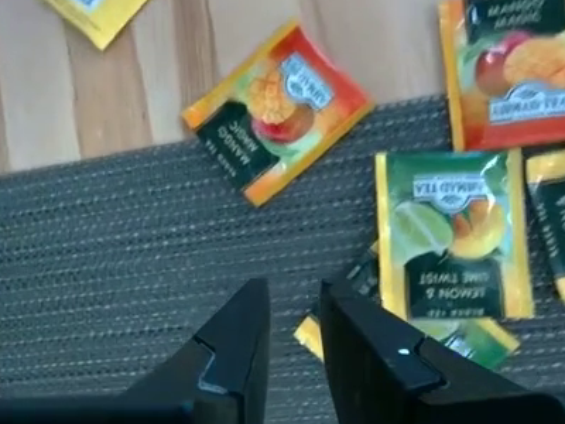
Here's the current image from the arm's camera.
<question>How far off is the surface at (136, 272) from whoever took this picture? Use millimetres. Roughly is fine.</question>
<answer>236</answer>
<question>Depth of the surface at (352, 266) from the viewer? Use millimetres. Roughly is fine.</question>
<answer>221</answer>
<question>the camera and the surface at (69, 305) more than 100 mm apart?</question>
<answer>Yep.</answer>
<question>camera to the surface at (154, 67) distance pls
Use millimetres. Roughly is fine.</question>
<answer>247</answer>
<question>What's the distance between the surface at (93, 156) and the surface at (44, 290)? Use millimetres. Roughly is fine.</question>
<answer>78</answer>
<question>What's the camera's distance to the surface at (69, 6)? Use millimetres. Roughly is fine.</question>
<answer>255</answer>
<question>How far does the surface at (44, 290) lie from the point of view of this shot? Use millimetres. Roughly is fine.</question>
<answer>241</answer>
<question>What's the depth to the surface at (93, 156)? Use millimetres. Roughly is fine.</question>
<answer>246</answer>
